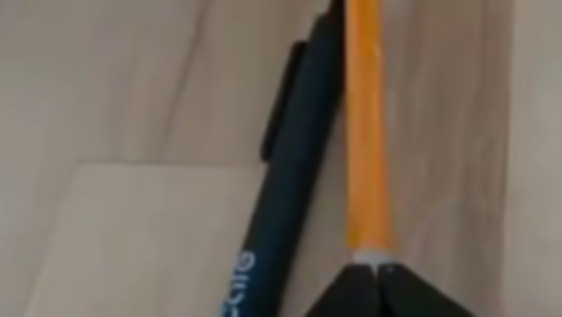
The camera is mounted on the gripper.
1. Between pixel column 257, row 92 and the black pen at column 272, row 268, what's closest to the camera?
black pen at column 272, row 268
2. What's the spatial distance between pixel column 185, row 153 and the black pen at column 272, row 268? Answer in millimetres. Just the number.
37
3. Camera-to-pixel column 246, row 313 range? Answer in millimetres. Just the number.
124
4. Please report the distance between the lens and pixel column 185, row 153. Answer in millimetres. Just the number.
152
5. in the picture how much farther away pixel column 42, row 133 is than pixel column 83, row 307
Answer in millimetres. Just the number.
26
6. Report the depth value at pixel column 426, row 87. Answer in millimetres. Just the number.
144
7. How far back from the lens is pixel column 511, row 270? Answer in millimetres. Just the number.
121
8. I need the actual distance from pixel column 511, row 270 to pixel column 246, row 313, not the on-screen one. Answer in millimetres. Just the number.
47
